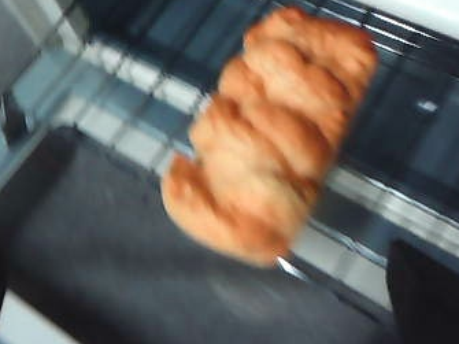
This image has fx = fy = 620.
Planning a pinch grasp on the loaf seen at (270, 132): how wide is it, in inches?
around 2.0 in
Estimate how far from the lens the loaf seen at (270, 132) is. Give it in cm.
around 22.3 cm
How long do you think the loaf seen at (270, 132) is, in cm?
around 9.8 cm
